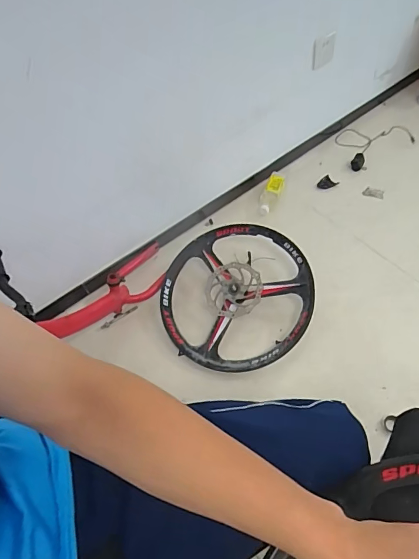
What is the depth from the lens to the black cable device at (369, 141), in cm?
155.8
